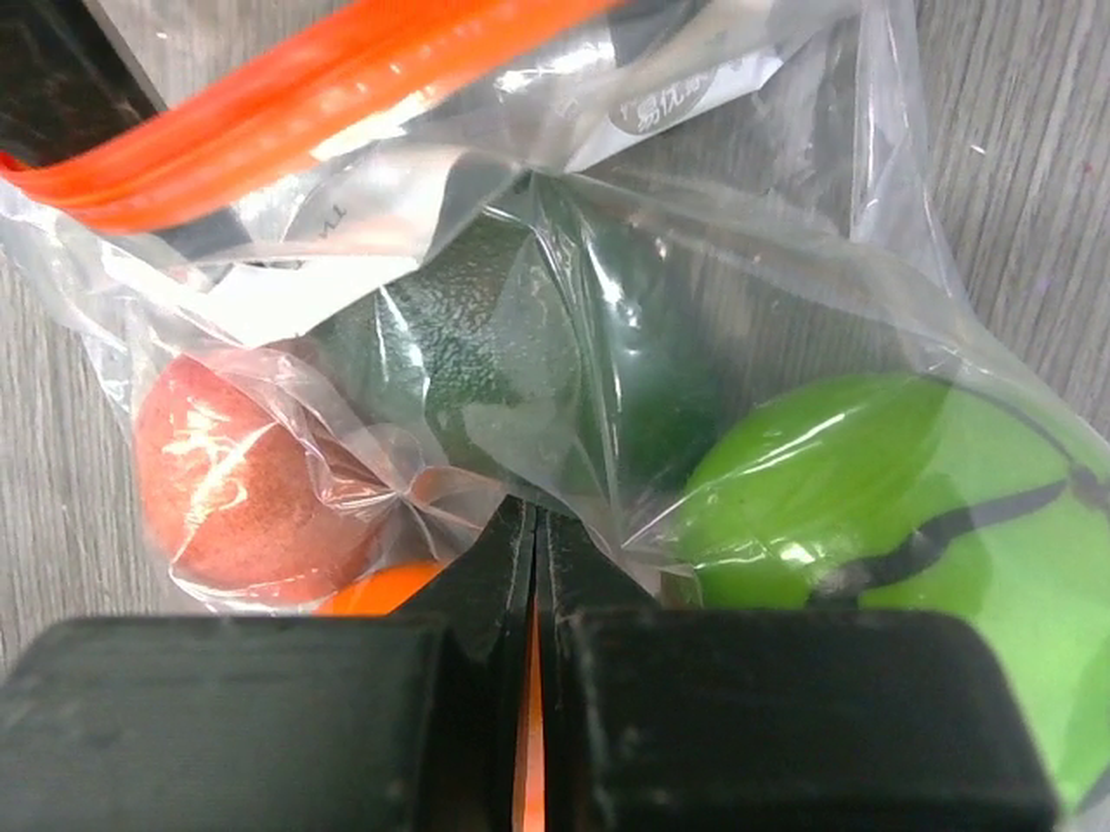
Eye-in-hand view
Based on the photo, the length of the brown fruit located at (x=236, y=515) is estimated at 6 centimetres.
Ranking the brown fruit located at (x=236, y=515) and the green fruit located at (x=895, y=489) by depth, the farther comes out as the brown fruit.
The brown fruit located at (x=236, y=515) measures 4 centimetres across.
